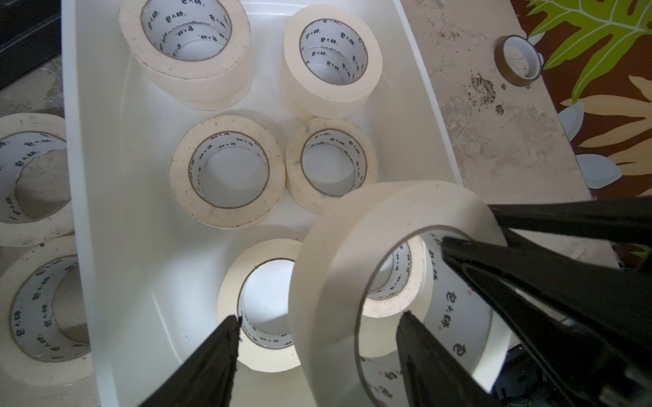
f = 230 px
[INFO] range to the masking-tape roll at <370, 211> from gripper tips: 2.0 inches
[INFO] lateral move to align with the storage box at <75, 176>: left by 7.0 inches
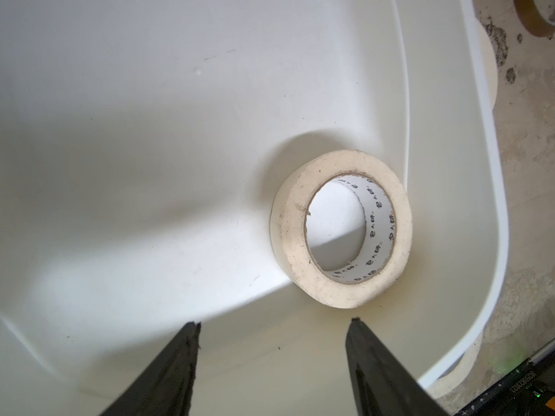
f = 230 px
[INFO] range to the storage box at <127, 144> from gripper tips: 6.5 inches
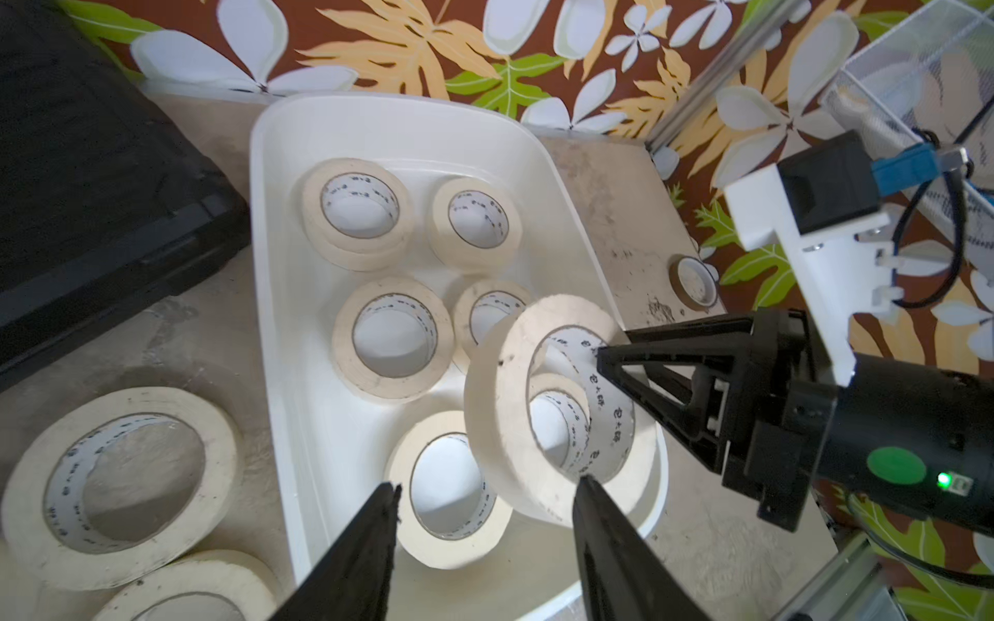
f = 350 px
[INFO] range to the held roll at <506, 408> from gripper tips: 2.8 inches
